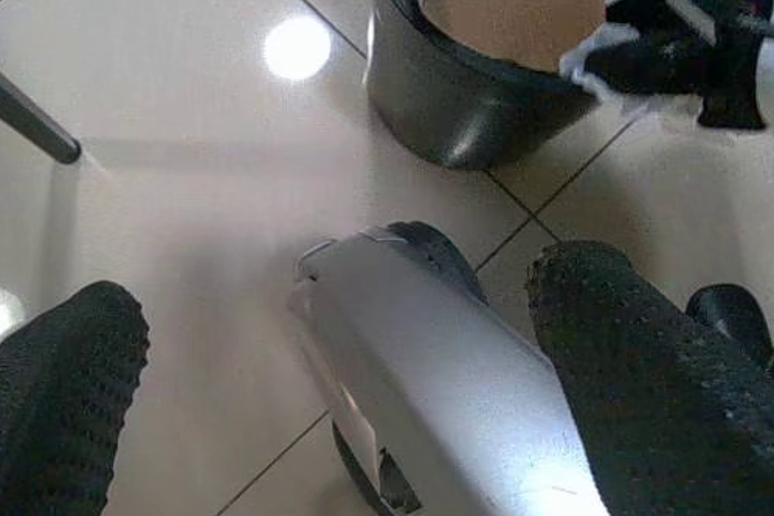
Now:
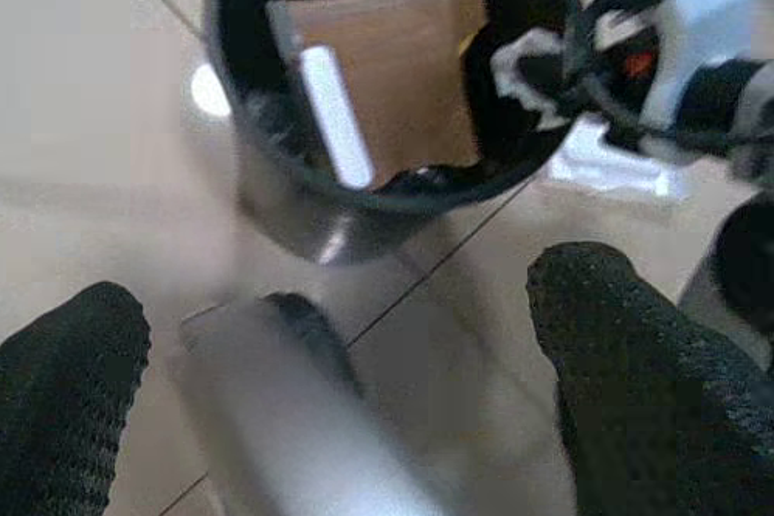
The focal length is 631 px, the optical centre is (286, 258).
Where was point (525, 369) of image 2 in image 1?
hidden
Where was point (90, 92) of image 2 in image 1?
[185, 49]
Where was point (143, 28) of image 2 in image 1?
out of view
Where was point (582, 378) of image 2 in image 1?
on the gripper
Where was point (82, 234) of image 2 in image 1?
[184, 192]
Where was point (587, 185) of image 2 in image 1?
hidden
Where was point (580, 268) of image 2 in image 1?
on the gripper
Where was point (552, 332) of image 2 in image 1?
on the gripper
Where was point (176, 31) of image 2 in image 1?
out of view
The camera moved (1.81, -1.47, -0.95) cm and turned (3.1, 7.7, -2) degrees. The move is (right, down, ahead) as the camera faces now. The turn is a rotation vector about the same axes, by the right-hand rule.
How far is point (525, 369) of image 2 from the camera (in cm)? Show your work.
In image 1: hidden, so can't triangulate
Depth: about 64.1 cm
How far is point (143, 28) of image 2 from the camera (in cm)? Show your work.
In image 1: out of view, so can't triangulate
Depth: about 68.2 cm
